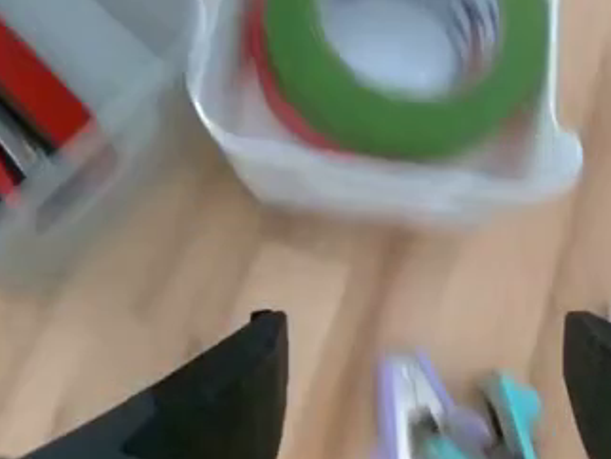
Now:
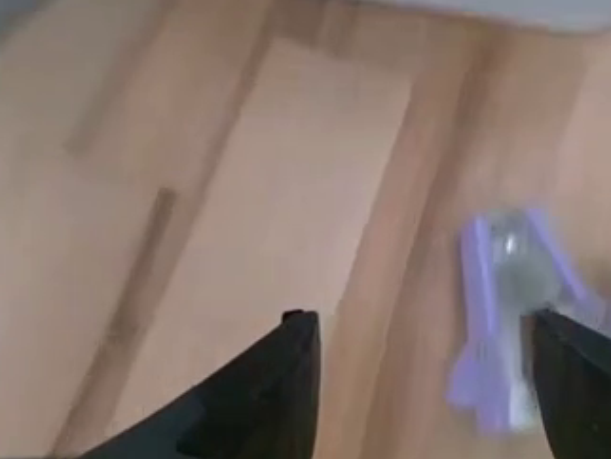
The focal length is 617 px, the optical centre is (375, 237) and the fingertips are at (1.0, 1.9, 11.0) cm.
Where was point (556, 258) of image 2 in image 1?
[434, 383]
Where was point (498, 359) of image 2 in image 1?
[395, 449]
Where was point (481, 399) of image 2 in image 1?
out of view
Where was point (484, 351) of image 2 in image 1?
[388, 444]
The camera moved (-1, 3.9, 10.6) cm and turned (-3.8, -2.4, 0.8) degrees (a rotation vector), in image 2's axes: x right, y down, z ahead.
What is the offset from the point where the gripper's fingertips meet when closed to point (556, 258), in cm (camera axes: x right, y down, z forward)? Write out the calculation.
Same point in image 1: (434, 383)
Lens distortion: small
With the camera's turn undone = (434, 383) rotated by (3.8, 2.4, -0.8) degrees = (461, 340)
Shift in x = 461 − 556 = -95 px
Pixels from centre = 461 − 375 = 86 px
Depth = (focal length × move right − pixels from centre × move ahead) ÷ shift = (617 × (-1) − 86 × 10.6) ÷ (-95) = (-617 − 911.6) ÷ (-95) = -1528.6 ÷ (-95) = 16.1 cm
Right of the camera = (x − centre x) × depth ÷ focal length = (556 − 375) × 16.1 ÷ 617 = 4.7 cm
Down from the camera = (y − centre y) × depth ÷ focal length = (258 − 237) × 16.1 ÷ 617 = 0.5 cm
From the fingertips = (right, down, depth) − fingertips = (4.7, 0.5, 16.1) − (1.0, 1.9, 11.0) = (3.7, -1.4, 5.1) cm
Would closing now pinch that exact spot? no
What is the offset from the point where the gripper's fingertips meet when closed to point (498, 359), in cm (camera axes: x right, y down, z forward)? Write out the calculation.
Same point in image 1: (395, 449)
Lens distortion: small
With the camera's turn undone = (395, 449) rotated by (3.8, 2.4, -0.8) degrees = (423, 404)
Shift in x = 423 − 498 = -75 px
Pixels from centre = 423 − 375 = 48 px
Depth = (focal length × move right − pixels from centre × move ahead) ÷ shift = (617 × (-1) − 48 × 10.6) ÷ (-75) = (-617 − 508.8) ÷ (-75) = -1125.8 ÷ (-75) = 15.0 cm
Right of the camera = (x − centre x) × depth ÷ focal length = (498 − 375) × 15.0 ÷ 617 = 3.0 cm
Down from the camera = (y − centre y) × depth ÷ focal length = (359 − 237) × 15.0 ÷ 617 = 3.0 cm
From the fingertips = (right, down, depth) − fingertips = (3.0, 3.0, 15.0) − (1.0, 1.9, 11.0) = (2.0, 1.1, 4.0) cm
Would closing now pinch that exact spot? no
